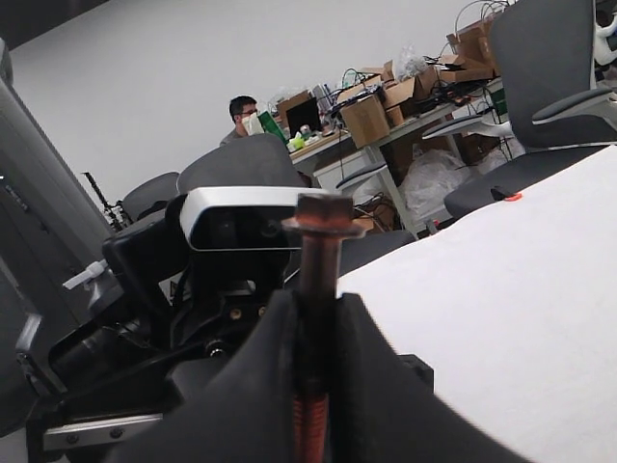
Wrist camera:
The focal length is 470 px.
If you stretched a string from the spot at pixel (147, 128) straight to the spot at pixel (258, 300), how long would it be?

~327 cm.

what depth is the spot at pixel (468, 231) at

~62 cm.

Which is at less depth: the spot at pixel (149, 52) or the spot at pixel (596, 123)?

The spot at pixel (596, 123).

How far from the spot at pixel (468, 231) is the spot at pixel (83, 93)?

~323 cm.

